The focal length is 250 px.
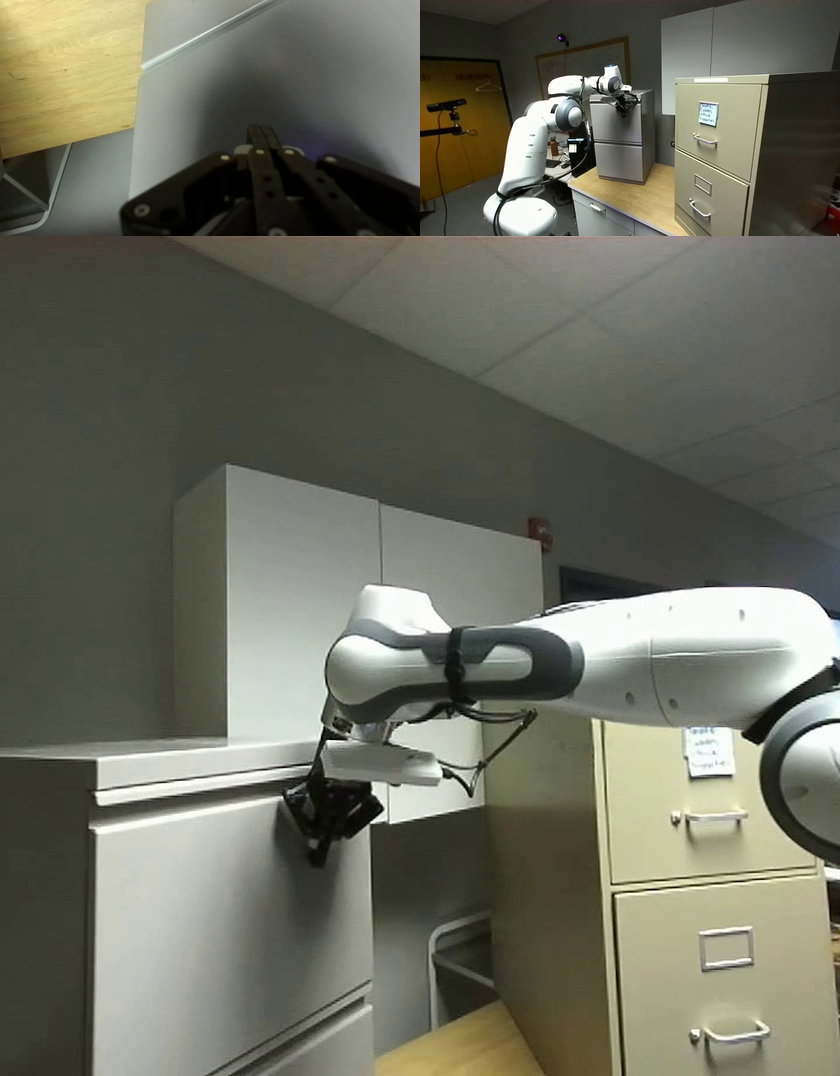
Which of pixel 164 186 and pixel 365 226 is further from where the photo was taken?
pixel 164 186

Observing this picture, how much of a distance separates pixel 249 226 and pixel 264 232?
13 millimetres

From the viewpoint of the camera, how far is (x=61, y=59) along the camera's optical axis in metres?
0.673

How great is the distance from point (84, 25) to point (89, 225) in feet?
2.827

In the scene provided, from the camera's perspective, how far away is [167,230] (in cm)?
8.6

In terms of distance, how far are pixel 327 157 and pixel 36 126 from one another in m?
0.911

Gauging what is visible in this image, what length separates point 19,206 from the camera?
1.076 meters

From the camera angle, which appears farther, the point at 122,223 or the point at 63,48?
the point at 63,48

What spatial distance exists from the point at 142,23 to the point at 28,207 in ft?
3.238

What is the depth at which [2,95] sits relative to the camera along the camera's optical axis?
710 millimetres

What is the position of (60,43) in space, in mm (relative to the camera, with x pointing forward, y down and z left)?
(646, -190, 384)

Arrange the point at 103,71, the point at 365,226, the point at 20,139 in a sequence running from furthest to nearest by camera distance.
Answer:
the point at 20,139, the point at 103,71, the point at 365,226

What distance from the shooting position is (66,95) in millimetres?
747

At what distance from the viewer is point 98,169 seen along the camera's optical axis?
1.278 meters

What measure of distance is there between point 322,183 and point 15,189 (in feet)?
4.071

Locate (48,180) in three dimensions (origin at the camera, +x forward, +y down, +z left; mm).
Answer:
(1215, 302, 784)

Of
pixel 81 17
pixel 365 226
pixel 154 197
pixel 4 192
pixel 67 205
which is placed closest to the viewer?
pixel 365 226

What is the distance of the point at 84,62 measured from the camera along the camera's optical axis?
2.265ft

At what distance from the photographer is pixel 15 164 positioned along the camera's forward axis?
3.336ft

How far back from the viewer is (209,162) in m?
0.115

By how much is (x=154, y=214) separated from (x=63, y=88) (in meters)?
0.772

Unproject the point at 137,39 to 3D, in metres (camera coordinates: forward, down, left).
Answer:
(0.674, -0.209, 0.196)
